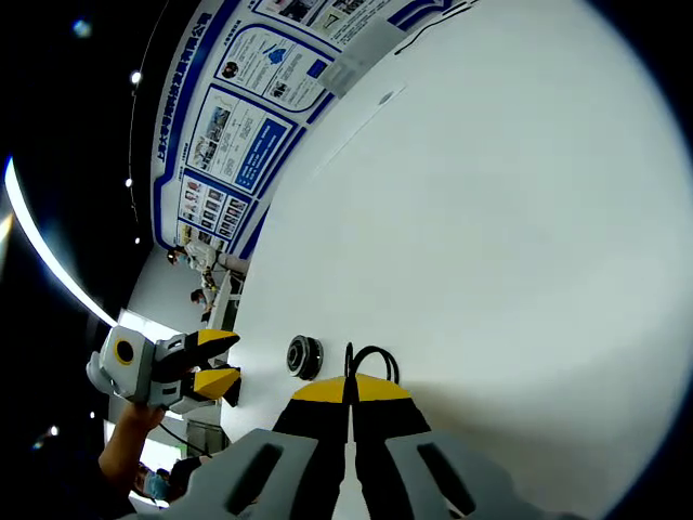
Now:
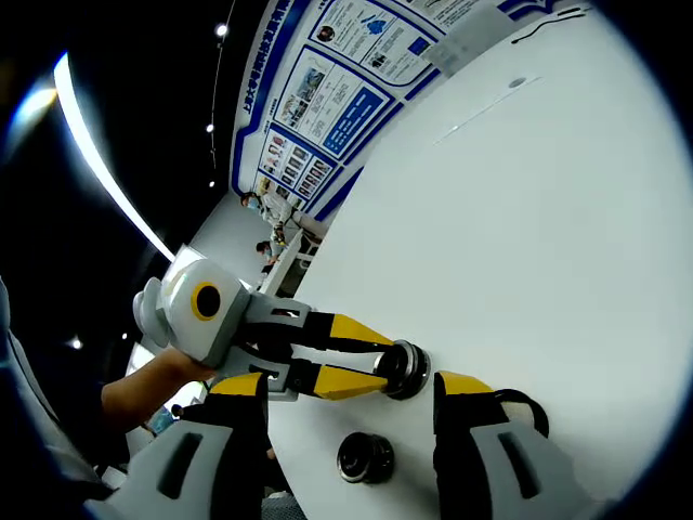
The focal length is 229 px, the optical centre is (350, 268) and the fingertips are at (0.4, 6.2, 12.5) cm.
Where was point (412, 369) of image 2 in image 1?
[306, 354]
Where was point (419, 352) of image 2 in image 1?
[311, 341]
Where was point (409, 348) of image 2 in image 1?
[303, 339]
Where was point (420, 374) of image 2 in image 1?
[314, 356]
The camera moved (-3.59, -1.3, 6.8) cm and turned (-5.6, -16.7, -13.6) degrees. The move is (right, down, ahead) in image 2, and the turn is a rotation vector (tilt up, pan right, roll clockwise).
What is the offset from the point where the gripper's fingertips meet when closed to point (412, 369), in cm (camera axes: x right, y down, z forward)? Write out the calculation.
In image 1: (306, 354)
Lens distortion: too large to triangulate
Depth by eye ≈ 13.3 cm
Right of the camera ≈ 3.9 cm
Down from the camera ≈ 6.5 cm
From the fingertips = (right, down, depth) − fingertips = (3.9, 6.5, 13.3) − (0.4, 6.2, 12.5) = (3.5, 0.3, 0.8) cm
Between the fingers? maybe
